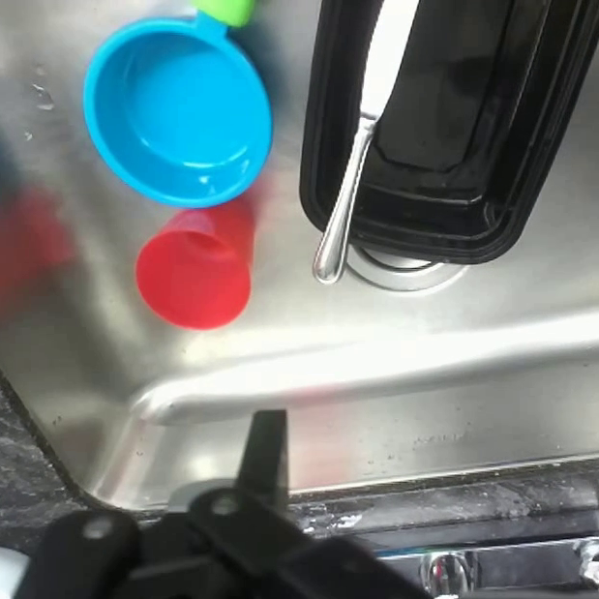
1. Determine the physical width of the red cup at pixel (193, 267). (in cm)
7.4
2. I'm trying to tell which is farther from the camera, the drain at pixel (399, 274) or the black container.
drain
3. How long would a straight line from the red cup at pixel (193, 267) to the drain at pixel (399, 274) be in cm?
16.2
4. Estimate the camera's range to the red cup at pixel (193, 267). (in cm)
47.0
